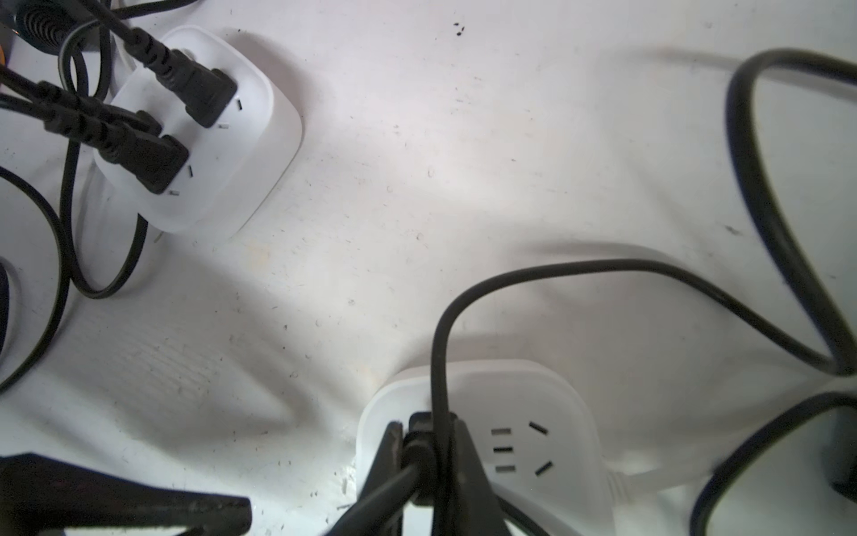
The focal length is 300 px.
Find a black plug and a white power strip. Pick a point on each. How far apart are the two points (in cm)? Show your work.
Black plug: at (203, 86), depth: about 14.7 cm
White power strip: at (242, 153), depth: about 15.3 cm
Offset in the image plane: about 3.2 cm
Depth offset = 15.3 - 14.7 = 0.6 cm
Total distance = sqrt(offset in the image plane^2 + depth offset^2) = sqrt(3.2^2 + 0.6^2) = 3.3 cm
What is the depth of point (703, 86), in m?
0.148
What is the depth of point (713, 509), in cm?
12.1
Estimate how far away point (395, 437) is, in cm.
8.5
